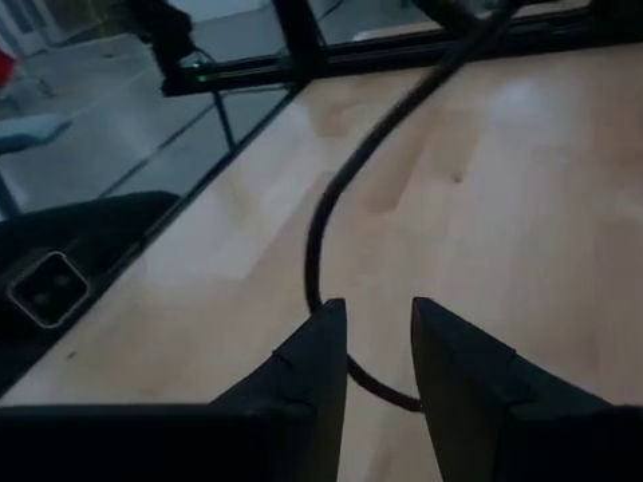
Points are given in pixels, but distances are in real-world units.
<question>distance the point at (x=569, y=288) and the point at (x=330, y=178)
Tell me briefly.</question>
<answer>The distance is about 21 cm.</answer>
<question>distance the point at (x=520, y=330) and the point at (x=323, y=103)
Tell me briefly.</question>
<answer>The distance is about 38 cm.</answer>
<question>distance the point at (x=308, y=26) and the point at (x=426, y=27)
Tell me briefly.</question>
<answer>The distance is about 16 cm.</answer>
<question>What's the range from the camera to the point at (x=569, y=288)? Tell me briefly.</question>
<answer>Somewhere near 23 cm.</answer>
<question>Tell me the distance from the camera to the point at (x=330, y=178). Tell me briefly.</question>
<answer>Around 38 cm.</answer>
